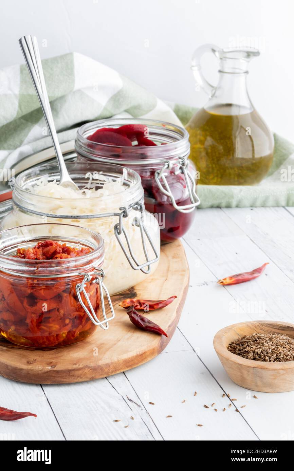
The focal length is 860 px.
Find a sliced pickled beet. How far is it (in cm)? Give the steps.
Position in the image: (110, 138)
Edges: (89, 136), (131, 142)
Span in pixels = √((131 - 89)² + (142 - 136)²) = 42 px
Real span ≈ 3.7 cm
Depth = focal length × real span / span in pixels = 860 × 3.7 / 42 = 75.8 cm
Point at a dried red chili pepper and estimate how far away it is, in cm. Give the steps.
Position in the image: (146, 304)
Edges: (118, 305), (175, 298)
Span in pixels = √((175 - 118)² + (305 - 298)²) = 57 px
Real span ≈ 4.4 cm
Depth = focal length × real span / span in pixels = 860 × 4.4 / 57 = 66.4 cm
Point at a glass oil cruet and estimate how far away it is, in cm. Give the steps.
Position in the image: (229, 123)
Edges: (222, 49), (234, 183)
Span in pixels = √((234 - 222)² + (183 - 49)²) = 135 px
Real span ≈ 14.1 cm
Depth = focal length × real span / span in pixels = 860 × 14.1 / 135 = 89.8 cm
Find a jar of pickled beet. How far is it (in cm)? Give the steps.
Position in the image: (150, 165)
Edges: (100, 119), (194, 211)
Span in pixels = √((194 - 100)² + (211 - 119)²) = 132 px
Real span ≈ 11.4 cm
Depth = focal length × real span / span in pixels = 860 × 11.4 / 132 = 74.3 cm
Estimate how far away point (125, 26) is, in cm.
93.6
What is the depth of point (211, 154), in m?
0.89
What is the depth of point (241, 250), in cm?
78.8
